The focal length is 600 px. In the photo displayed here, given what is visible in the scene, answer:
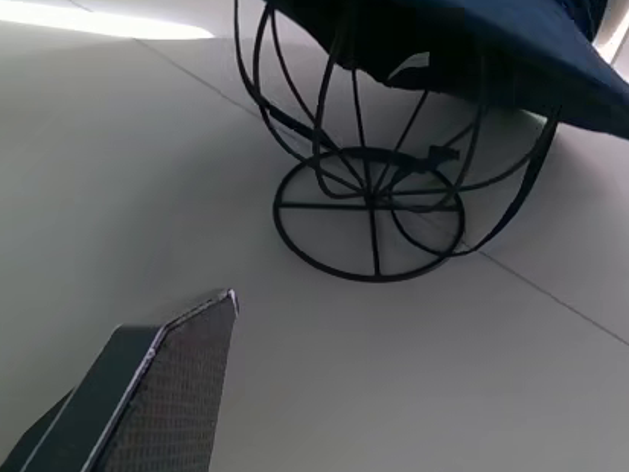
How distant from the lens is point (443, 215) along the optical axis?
0.36 meters

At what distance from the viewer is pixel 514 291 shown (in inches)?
12.51

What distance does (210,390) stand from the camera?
0.294ft

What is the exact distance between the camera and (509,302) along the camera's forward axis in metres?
0.31

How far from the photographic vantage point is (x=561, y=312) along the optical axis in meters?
0.31

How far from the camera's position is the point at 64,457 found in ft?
0.20

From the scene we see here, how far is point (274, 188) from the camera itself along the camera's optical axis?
0.38m

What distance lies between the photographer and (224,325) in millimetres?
96

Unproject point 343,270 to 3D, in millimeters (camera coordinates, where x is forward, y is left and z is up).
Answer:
(327, -16, -19)

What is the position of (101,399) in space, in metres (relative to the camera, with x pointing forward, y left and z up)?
(0.066, 0.023, -0.018)

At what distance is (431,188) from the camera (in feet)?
1.24

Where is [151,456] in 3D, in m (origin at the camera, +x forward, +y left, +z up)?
(0.069, 0.019, -0.025)
